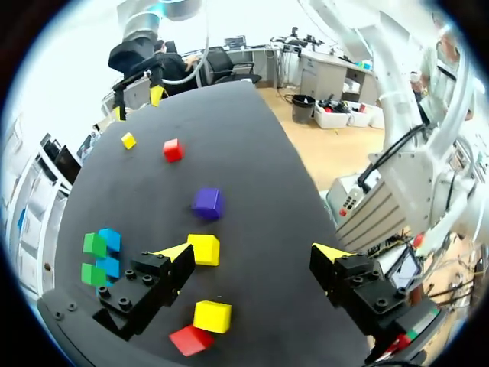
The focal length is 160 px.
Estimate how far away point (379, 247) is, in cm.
67.4
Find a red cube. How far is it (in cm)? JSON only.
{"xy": [173, 153], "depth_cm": 27.2}
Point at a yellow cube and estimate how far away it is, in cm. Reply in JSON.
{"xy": [212, 315], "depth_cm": 11.5}
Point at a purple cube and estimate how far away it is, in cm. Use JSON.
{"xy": [208, 202], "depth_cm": 19.3}
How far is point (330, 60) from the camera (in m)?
1.165
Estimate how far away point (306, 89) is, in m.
1.635
